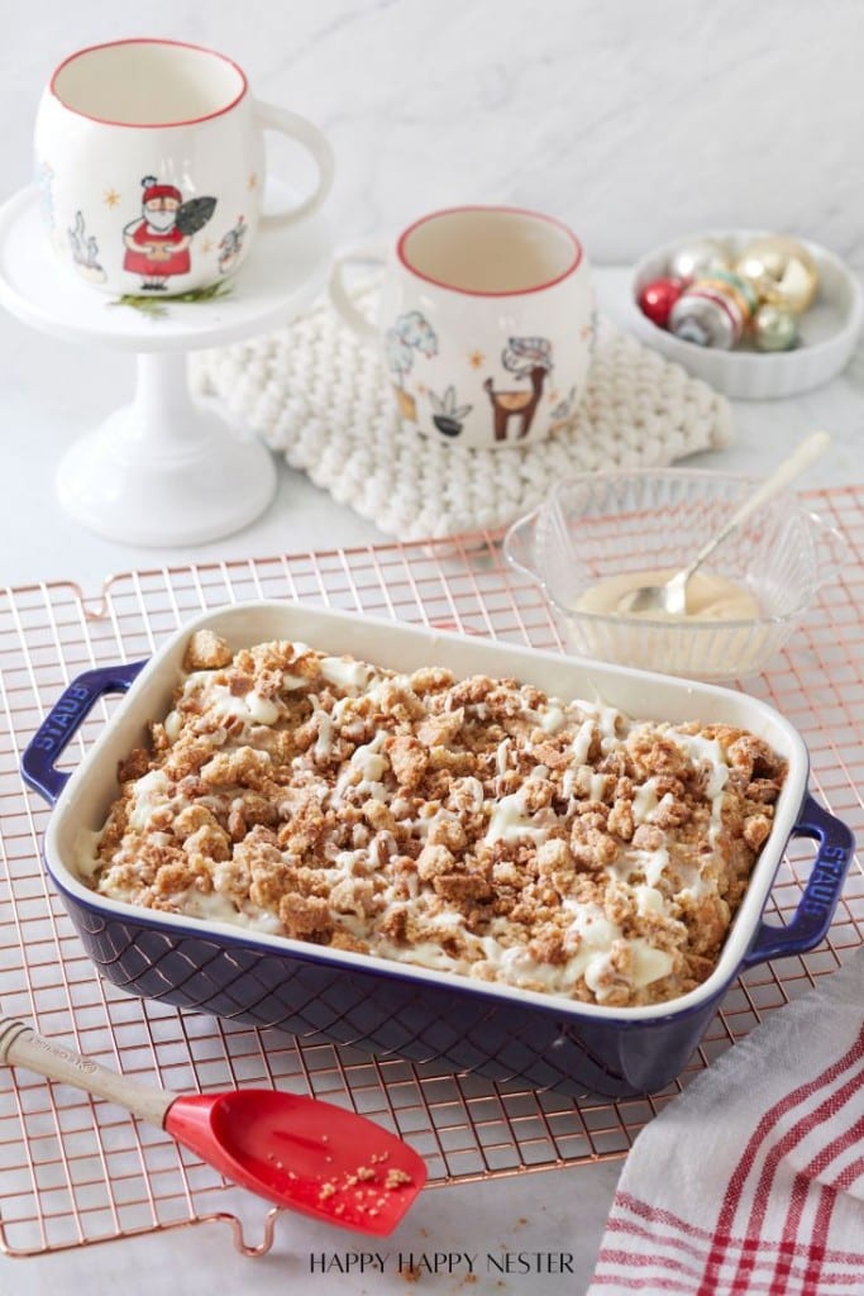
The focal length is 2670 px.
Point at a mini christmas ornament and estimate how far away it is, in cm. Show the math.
Location: (779, 272)
Opposite edges: (749, 247), (812, 300)
Size in the image = √((812 − 749)² + (300 − 247)²) = 82 px
Physical size ≈ 4.1 cm
Depth = focal length × physical size ÷ size in the image = 2670 × 4.1 ÷ 82 = 133.5 cm
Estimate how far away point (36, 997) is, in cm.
95.1
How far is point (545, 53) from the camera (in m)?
1.290
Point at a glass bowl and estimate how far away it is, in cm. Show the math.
Location: (669, 539)
Opposite edges: (504, 544), (827, 579)
Size in the image = √((827 − 504)² + (579 − 544)²) = 325 px
Physical size ≈ 13.7 cm
Depth = focal length × physical size ÷ size in the image = 2670 × 13.7 ÷ 325 = 112.6 cm
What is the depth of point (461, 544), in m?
1.151
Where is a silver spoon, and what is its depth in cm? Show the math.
Location: (678, 582)
Opposite edges: (621, 610), (827, 434)
Size in the image = √((827 − 621)² + (610 − 434)²) = 271 px
Physical size ≈ 11.1 cm
Depth = focal length × physical size ÷ size in the image = 2670 × 11.1 ÷ 271 = 109.4 cm
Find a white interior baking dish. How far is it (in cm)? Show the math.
Location: (385, 985)
Opposite edges: (48, 829), (819, 933)
Size in the image = √((819 − 48)² + (933 − 829)²) = 778 px
Physical size ≈ 25.9 cm
Depth = focal length × physical size ÷ size in the image = 2670 × 25.9 ÷ 778 = 88.9 cm
